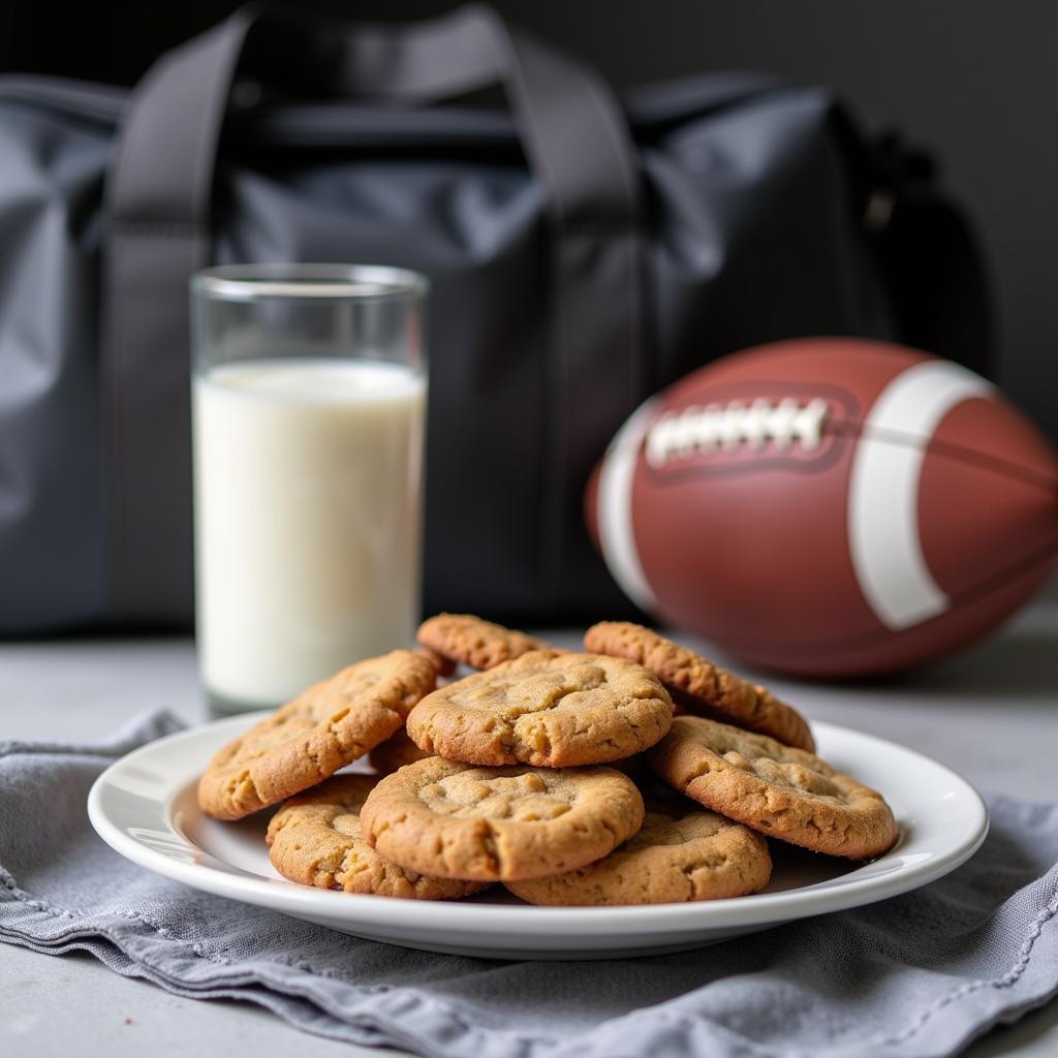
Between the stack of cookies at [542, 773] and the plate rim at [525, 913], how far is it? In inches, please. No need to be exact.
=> ~2 in
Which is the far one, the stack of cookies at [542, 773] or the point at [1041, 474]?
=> The point at [1041, 474]
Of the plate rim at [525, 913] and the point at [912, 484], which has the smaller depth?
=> The plate rim at [525, 913]
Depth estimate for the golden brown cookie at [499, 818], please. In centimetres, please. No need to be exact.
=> ~61 cm
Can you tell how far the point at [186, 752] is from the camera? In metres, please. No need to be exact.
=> ~0.74 m
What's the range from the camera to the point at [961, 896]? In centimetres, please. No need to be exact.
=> ~71 cm
